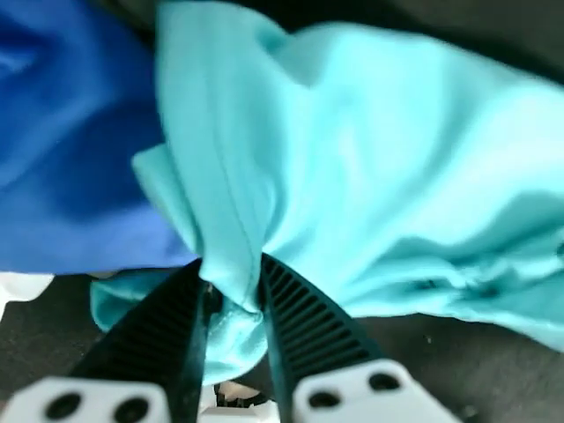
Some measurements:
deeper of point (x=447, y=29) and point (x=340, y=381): Point (x=447, y=29).
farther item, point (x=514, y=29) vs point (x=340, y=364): Point (x=514, y=29).
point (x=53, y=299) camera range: 8.2 inches.
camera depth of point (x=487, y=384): 10.0 inches.
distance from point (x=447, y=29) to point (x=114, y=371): 6.0 inches.
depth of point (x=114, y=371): 3.1 inches.
